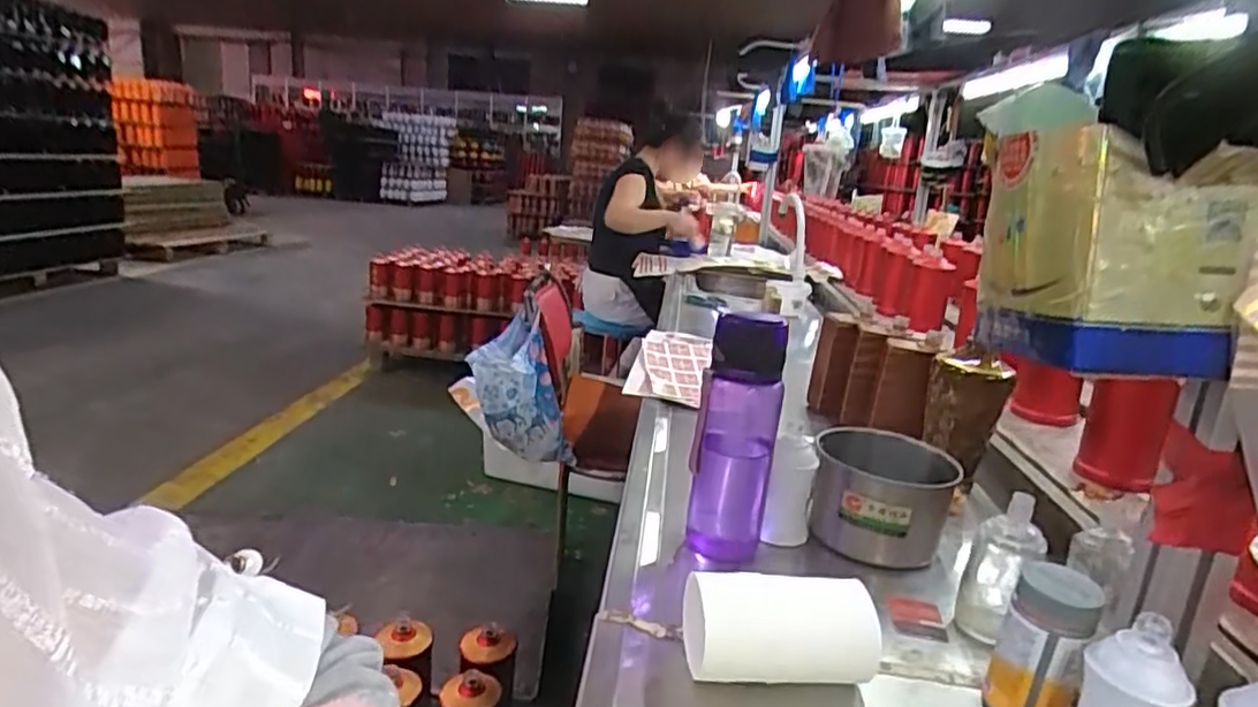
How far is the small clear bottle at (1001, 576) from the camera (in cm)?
61.5
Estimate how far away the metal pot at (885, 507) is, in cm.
75.0
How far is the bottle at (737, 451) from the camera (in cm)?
68.0
